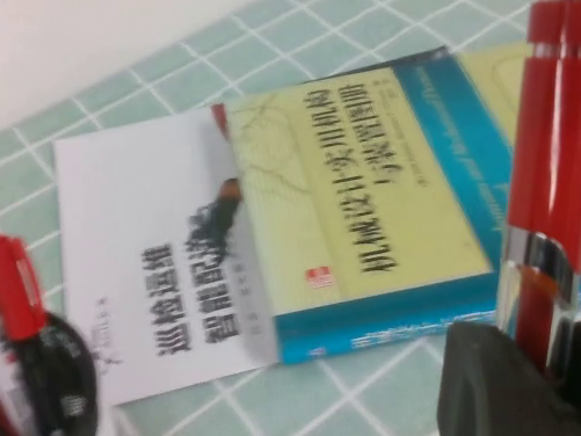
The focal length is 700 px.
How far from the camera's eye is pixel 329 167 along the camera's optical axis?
1.314 ft

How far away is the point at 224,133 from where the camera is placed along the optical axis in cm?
46.4

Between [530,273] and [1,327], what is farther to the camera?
[1,327]

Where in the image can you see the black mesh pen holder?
(71, 407)

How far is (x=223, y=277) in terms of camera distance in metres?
0.386

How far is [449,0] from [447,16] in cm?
2.1

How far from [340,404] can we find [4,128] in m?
0.325

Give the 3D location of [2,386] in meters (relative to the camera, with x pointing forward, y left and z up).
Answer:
(0.242, 0.100, -0.059)

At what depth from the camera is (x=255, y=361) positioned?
1.146 feet

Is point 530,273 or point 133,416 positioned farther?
point 133,416

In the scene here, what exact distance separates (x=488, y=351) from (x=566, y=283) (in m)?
0.016

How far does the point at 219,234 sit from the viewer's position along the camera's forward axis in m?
0.408

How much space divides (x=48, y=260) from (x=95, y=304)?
5.2 cm

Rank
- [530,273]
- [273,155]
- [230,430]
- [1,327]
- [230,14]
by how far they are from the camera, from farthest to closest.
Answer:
[230,14] > [273,155] > [230,430] > [1,327] > [530,273]

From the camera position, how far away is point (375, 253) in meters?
0.357

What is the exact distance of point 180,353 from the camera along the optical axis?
0.357 m

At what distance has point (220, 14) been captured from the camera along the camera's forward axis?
1.806 ft

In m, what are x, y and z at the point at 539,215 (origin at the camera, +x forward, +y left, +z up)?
(0.102, -0.035, 0.000)
